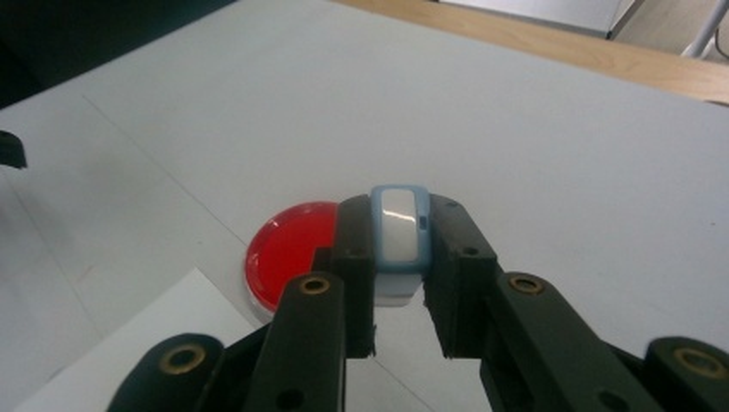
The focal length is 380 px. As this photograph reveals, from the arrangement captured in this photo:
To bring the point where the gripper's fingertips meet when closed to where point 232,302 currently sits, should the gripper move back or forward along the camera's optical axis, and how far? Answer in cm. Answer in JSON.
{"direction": "forward", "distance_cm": 10.1}

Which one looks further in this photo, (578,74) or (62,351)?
(578,74)

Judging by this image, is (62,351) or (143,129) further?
(143,129)

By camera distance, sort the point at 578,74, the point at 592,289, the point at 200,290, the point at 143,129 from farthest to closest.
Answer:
the point at 143,129 → the point at 578,74 → the point at 200,290 → the point at 592,289

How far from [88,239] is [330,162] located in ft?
0.58

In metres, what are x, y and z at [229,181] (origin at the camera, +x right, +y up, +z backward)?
(-0.101, 0.018, -0.280)

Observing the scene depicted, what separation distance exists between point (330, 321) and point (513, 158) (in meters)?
0.23

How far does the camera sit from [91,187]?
11.58 inches

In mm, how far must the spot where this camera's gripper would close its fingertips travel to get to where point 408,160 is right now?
167

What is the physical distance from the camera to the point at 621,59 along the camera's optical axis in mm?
356

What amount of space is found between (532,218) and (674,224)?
78 millimetres

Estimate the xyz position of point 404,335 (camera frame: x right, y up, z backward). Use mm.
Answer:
(21, -66, -190)

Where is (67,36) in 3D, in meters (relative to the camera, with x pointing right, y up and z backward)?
(-0.723, 0.413, -0.907)

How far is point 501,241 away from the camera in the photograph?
0.22 meters

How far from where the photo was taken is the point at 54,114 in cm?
37.3

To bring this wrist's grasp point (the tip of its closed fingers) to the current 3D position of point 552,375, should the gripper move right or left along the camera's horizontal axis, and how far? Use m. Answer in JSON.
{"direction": "right", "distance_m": 0.016}

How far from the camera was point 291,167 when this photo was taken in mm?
283

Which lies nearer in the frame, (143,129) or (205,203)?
(205,203)

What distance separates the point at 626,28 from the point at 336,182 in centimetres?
184.2

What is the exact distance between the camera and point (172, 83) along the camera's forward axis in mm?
386

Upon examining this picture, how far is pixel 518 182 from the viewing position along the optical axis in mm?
247

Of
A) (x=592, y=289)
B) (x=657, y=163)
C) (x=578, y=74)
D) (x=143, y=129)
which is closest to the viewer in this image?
(x=592, y=289)

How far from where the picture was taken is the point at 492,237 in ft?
0.73

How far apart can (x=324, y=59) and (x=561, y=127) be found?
0.23 metres

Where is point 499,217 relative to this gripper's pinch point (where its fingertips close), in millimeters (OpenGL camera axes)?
(75, -1, -118)

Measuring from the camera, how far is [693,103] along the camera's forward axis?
0.28m

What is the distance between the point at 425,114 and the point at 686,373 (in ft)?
0.89
